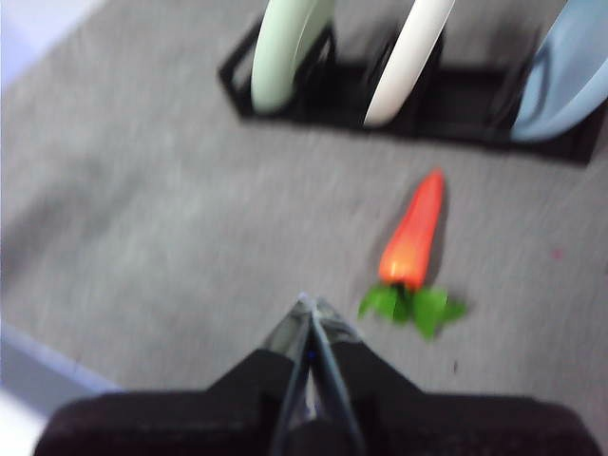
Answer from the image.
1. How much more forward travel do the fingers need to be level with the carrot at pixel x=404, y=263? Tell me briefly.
The gripper's remaining advance to be level with the carrot at pixel x=404, y=263 is 8.0 inches.
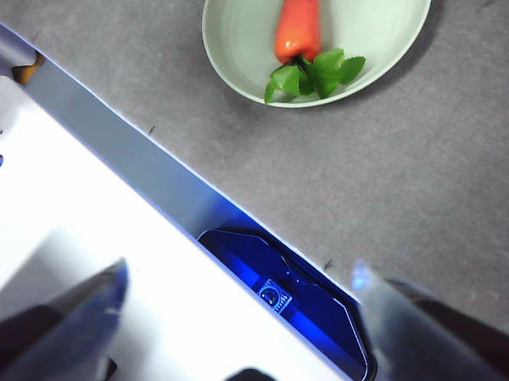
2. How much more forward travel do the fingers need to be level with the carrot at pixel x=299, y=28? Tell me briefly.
The gripper's remaining advance to be level with the carrot at pixel x=299, y=28 is 8.9 inches.
